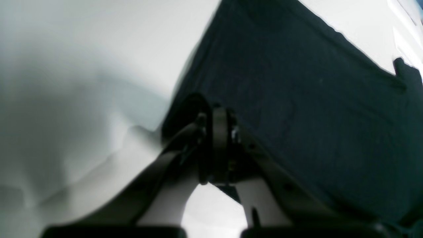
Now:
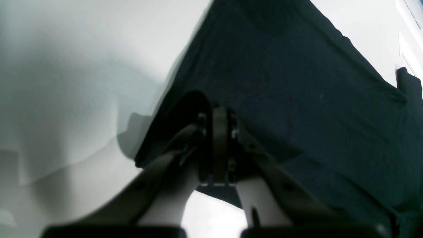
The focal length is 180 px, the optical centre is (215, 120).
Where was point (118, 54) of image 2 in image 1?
[147, 41]
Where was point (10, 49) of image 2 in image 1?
[68, 36]
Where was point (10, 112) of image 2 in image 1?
[67, 81]
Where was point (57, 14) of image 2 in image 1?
[101, 11]
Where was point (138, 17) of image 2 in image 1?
[161, 14]
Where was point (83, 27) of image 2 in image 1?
[121, 21]
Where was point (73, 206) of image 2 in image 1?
[113, 156]
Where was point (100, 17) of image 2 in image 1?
[133, 13]
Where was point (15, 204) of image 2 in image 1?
[69, 151]
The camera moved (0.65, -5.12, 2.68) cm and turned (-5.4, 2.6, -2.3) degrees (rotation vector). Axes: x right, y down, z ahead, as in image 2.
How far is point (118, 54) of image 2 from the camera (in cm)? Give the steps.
In image 1: (147, 41)
Lens distortion: small
With the camera's turn undone = (147, 41) rotated by (5.4, -2.6, 2.3) degrees = (138, 15)
Parallax in y = 15 - 54 = -39 px
Pixels from centre = 15 - 120 = -105 px
Depth = (focal length · move down - pixels from centre · move ahead) / parallax = (180 · (-5.12) - (-105) · 2.68) / (-39) = (-921.6 - (-281.4)) / (-39) = -640.2 / (-39) = 16.4 cm
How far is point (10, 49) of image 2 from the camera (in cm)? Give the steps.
In image 1: (68, 36)
Lens distortion: too large to triangulate
Depth by eye ≈ 13.3 cm
